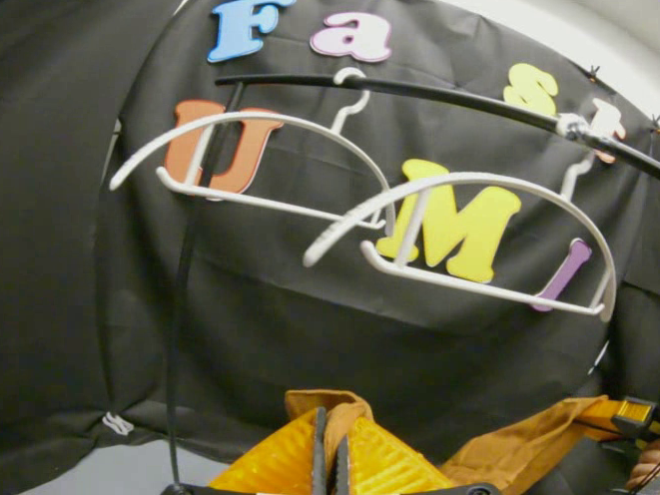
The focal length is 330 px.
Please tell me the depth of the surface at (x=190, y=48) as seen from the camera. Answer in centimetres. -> The camera is 64.6 cm from the surface at (x=190, y=48).
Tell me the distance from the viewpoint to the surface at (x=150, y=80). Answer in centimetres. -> The surface at (x=150, y=80) sits about 63.4 cm away.
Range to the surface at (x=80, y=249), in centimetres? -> It's 61.4 cm away.
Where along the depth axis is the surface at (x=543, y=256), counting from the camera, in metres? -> It's 0.680 m away.
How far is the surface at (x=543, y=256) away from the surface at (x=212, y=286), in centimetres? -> About 84.4 cm.
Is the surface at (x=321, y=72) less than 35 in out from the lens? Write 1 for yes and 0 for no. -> 1
